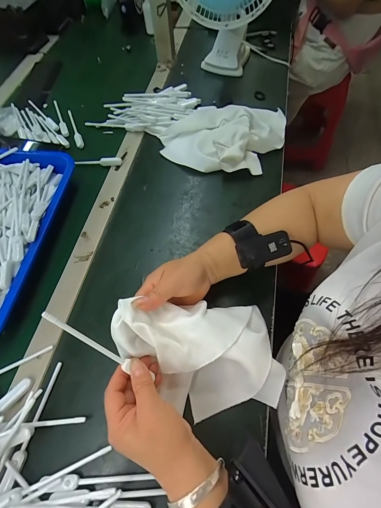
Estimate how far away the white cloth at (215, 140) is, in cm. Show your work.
Edges: (160, 136), (284, 142)
Actual size ≈ 25.3 cm
Size in pixels = √((284 - 160)² + (142 - 136)²) = 124 px
Focal length ≈ 260 px
Depth = focal length × actual size / size in pixels = 260 × 25.3 / 124 = 53.0 cm
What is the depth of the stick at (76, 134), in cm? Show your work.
Edges: (70, 110), (81, 149)
Actual size ≈ 9.4 cm
Size in pixels = √((81 - 70)² + (149 - 110)²) = 41 px
Depth = focal length × actual size / size in pixels = 260 × 9.4 / 41 = 59.6 cm
